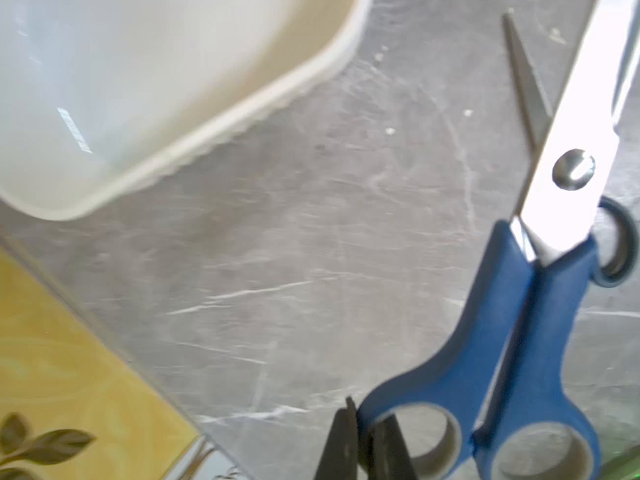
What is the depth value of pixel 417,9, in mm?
190
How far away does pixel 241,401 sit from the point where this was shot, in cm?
28.9
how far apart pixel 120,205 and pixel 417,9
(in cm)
24.7
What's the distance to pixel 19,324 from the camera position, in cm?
32.9
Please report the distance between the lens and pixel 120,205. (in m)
0.271
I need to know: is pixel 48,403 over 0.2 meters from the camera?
Yes
